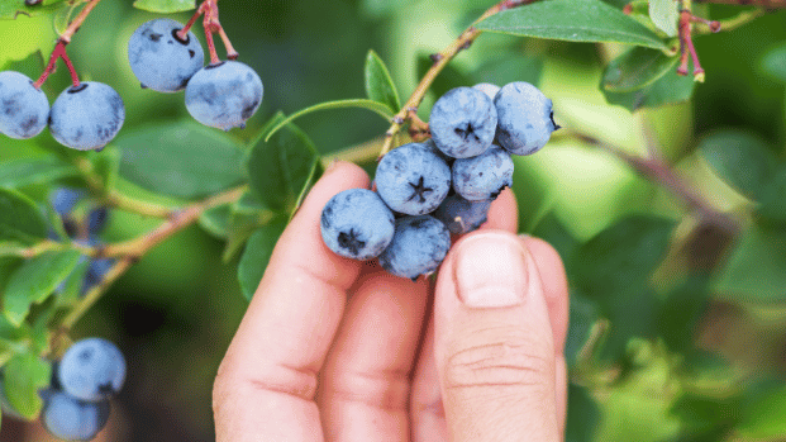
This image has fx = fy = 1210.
how far is the blueberry cluster @ x=104, y=103 from the green leaf @ x=572, y=22 in real life
The distance of the green leaf @ x=572, y=22 from the blueberry cluster @ x=104, y=103 is about 3.3in.

From the camera, how far is the green leaf @ x=572, y=22?
From the lens, the green leaf @ x=572, y=22 is about 8.3in away.

